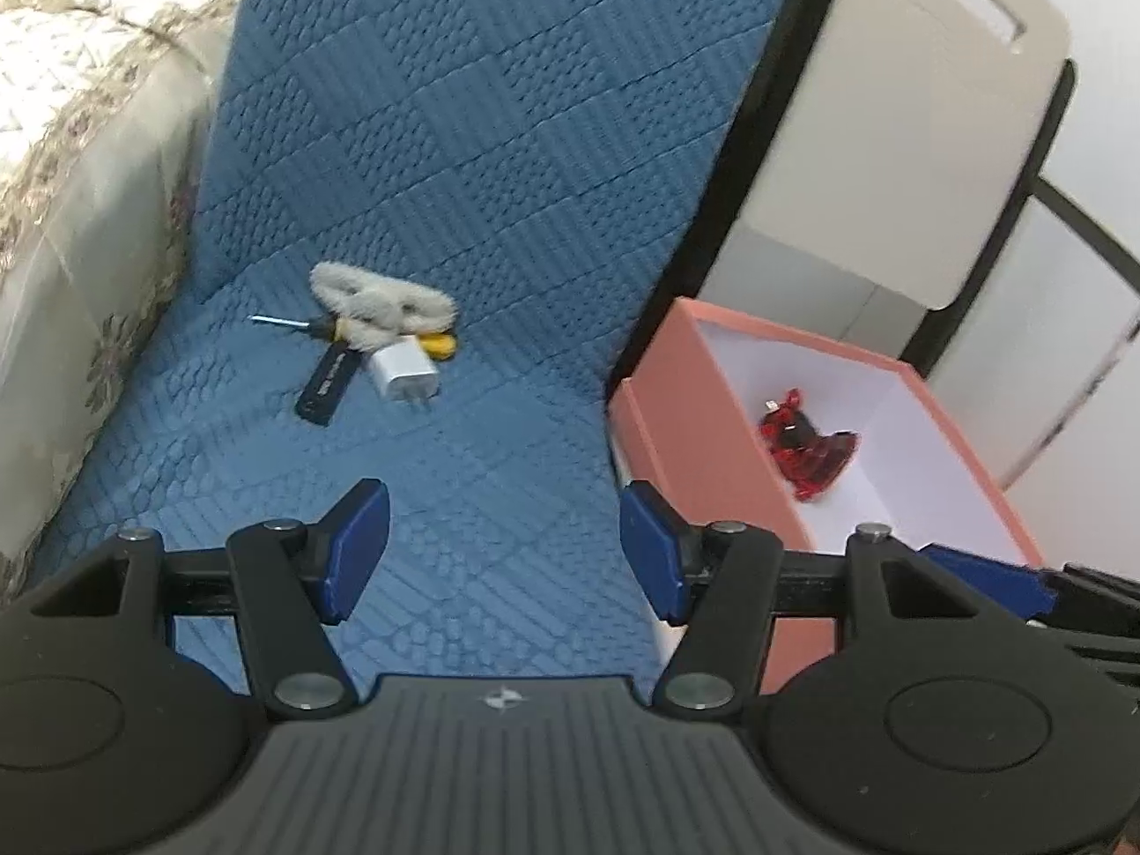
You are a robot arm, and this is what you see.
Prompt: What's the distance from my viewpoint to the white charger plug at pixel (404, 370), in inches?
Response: 18.8 inches

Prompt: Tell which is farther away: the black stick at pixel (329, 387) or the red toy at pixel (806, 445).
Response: the red toy

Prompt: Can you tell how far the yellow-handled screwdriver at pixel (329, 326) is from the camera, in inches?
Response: 19.7 inches

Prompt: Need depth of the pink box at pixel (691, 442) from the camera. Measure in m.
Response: 0.451 metres

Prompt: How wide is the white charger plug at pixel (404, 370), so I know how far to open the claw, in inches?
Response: 1.8 inches

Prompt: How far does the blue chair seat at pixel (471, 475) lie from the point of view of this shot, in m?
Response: 0.456 metres

